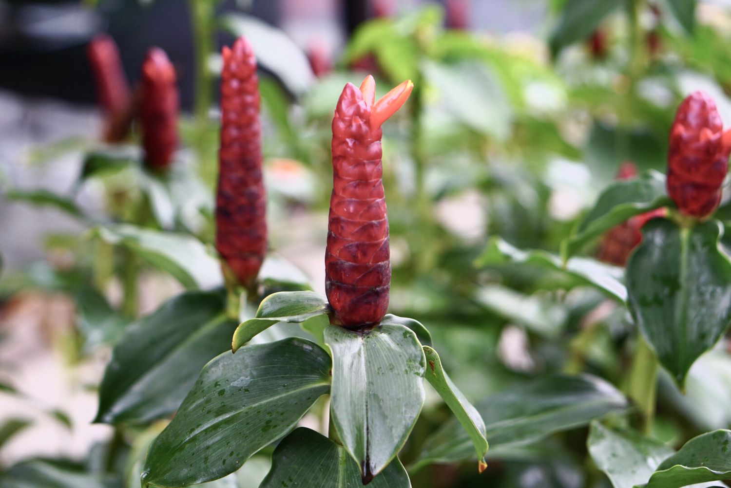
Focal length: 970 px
(1) From where this photo was taken, how far away is the broad green leaf located at (527, 415), in inches? No need to be exact. Just the number.
Solution: 20
(2) How far is pixel (227, 368) to the green stem located at (643, 382), in inches? No need to be exact. Just the number.
Solution: 10
(3) Pick the farther one: the green stem located at (643, 382) or the red ginger inflorescence located at (360, 207).
Solution: green stem
(4) Depth check: which is nearer the camera, pixel (243, 116) or pixel (227, 368)?
Solution: pixel (227, 368)
(5) Pixel (680, 237) is how far from the camera, in inches? No need to be exact. Just the number.
Solution: 18
(6) What depth would a depth sensor at the camera report for pixel (653, 255), in inches? No need to be exact. Just the number.
Solution: 18
